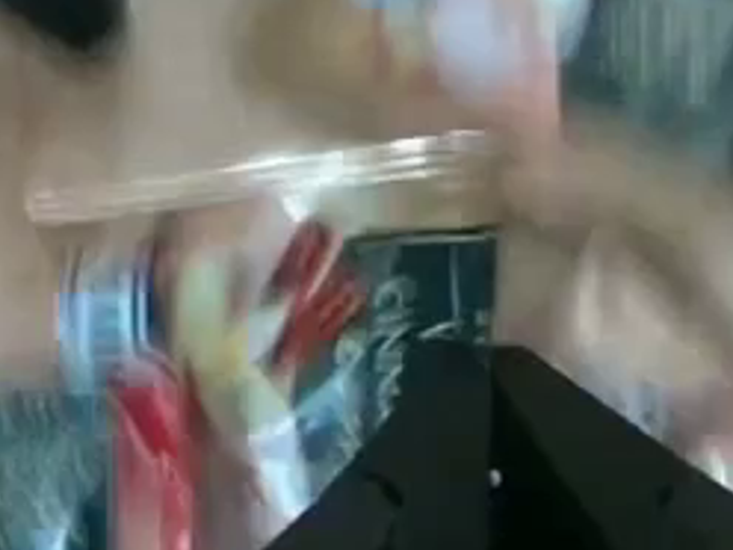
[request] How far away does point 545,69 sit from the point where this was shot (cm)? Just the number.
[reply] 12.6
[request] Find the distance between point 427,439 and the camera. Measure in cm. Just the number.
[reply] 8.1
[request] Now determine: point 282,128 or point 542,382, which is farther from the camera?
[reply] point 282,128
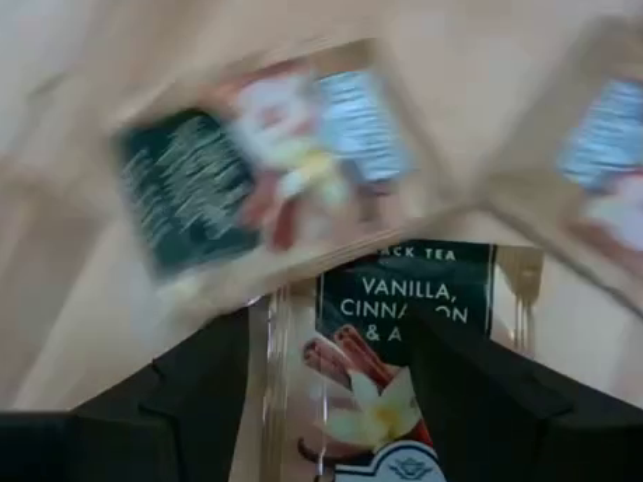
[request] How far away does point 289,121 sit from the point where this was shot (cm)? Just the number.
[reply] 11.8
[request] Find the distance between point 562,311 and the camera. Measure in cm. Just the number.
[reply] 13.3
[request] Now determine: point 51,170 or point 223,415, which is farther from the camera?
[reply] point 51,170
